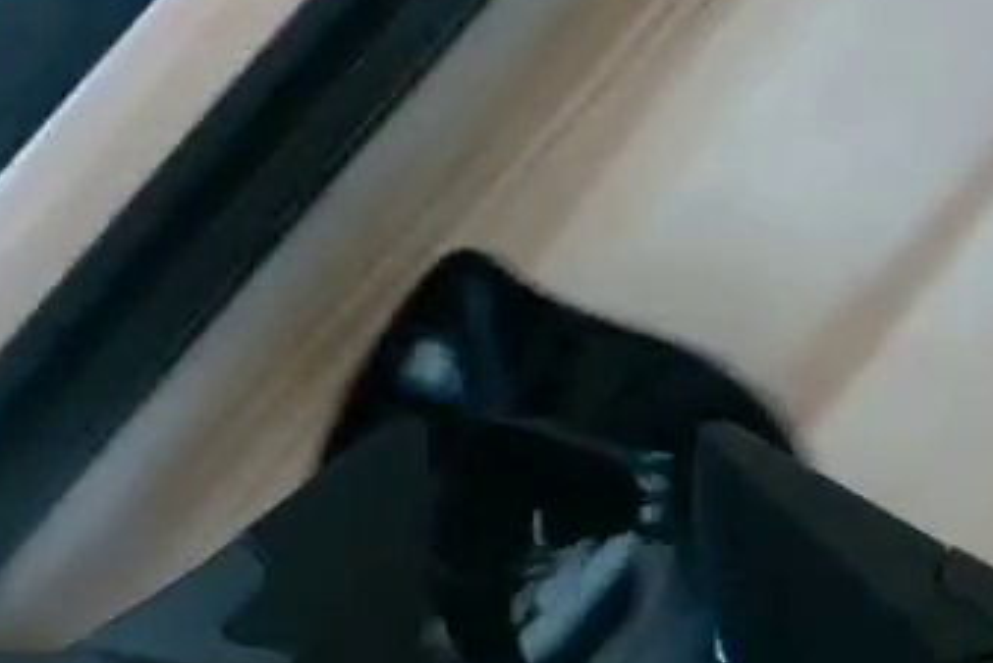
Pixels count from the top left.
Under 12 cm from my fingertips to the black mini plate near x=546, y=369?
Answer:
yes
